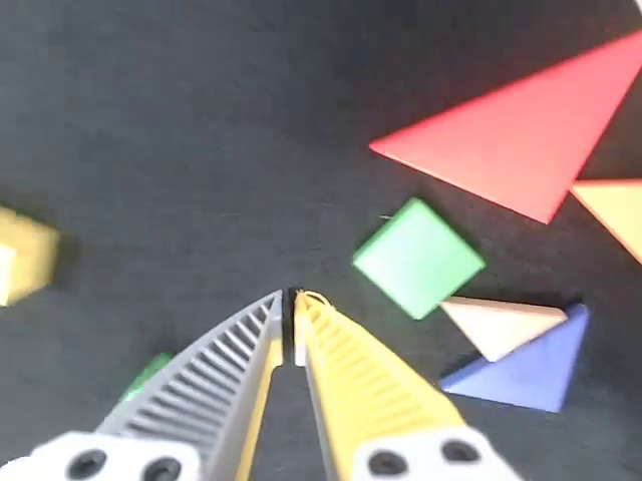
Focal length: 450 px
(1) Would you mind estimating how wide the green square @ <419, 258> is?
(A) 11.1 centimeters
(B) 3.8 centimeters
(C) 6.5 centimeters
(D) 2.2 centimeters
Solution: (B) 3.8 centimeters
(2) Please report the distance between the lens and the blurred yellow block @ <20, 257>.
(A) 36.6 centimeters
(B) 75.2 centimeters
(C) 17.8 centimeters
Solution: (C) 17.8 centimeters
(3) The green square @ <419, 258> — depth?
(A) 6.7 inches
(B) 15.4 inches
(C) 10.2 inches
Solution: (A) 6.7 inches
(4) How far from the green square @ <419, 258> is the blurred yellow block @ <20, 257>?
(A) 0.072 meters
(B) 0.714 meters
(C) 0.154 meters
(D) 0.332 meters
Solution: (C) 0.154 meters
